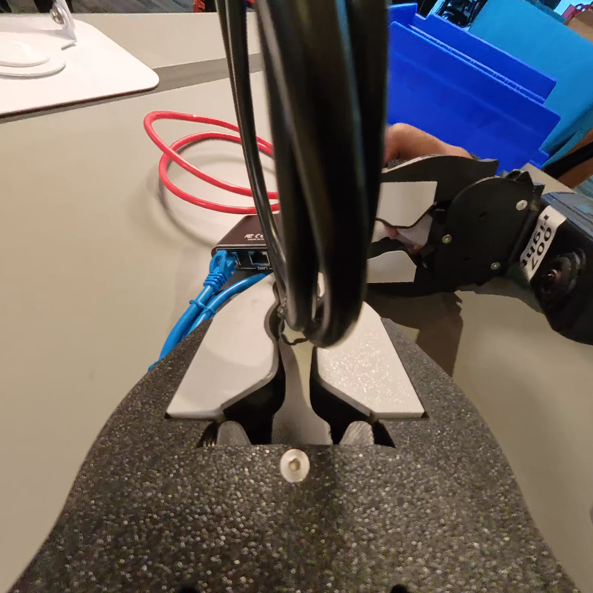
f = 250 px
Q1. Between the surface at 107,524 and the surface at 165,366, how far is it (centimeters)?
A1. 3.8

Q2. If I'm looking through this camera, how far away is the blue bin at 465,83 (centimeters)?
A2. 32.7

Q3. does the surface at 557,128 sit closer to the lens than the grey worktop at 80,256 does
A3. no

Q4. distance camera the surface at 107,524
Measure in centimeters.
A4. 4.2

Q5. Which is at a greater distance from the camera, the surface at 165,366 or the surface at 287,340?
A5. surface at 287,340

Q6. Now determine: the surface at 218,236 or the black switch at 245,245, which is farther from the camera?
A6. surface at 218,236

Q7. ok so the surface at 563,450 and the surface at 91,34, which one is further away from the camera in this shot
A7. surface at 91,34

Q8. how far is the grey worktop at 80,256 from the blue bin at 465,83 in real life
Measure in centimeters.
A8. 47.6

